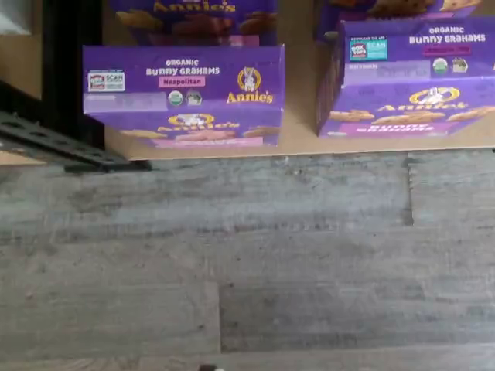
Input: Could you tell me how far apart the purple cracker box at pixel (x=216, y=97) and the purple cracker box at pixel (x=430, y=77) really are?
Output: Close to 14.3 cm.
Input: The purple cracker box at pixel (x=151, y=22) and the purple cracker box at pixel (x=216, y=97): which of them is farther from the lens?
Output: That's the purple cracker box at pixel (x=151, y=22).
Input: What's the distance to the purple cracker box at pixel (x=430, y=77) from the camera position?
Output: Its depth is about 31.2 cm.
